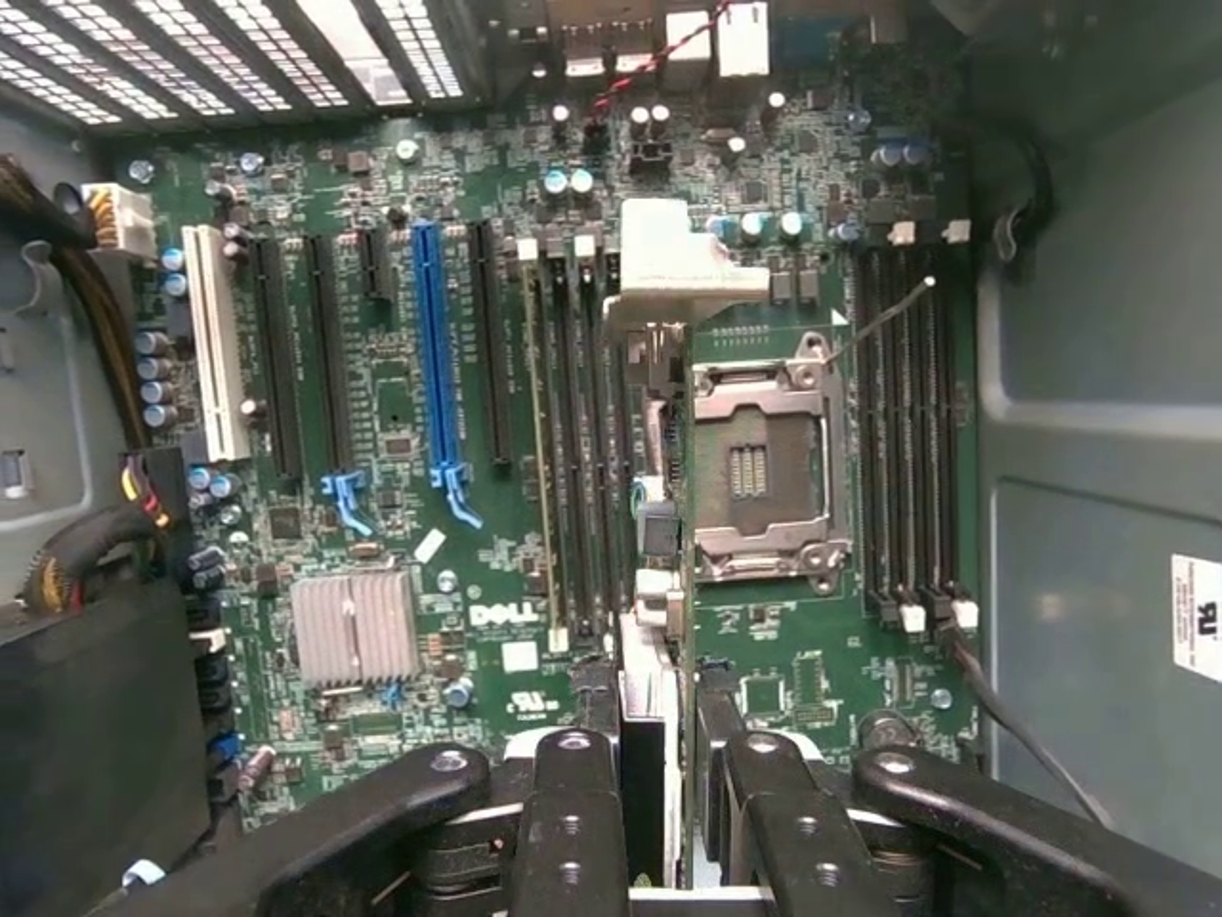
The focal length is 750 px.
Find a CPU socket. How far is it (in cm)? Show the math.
Location: (770, 482)
Opposite edges: (766, 361), (774, 577)
Size in the image = √((774 − 766)² + (577 − 361)²) = 216 px
True size ≈ 8.3 cm
Depth = focal length × true size ÷ size in the image = 750 × 8.3 ÷ 216 = 28.8 cm
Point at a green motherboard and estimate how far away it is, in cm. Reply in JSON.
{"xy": [346, 511], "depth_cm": 28.0}
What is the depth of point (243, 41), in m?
0.215
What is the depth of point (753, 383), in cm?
28.7
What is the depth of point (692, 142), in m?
0.281
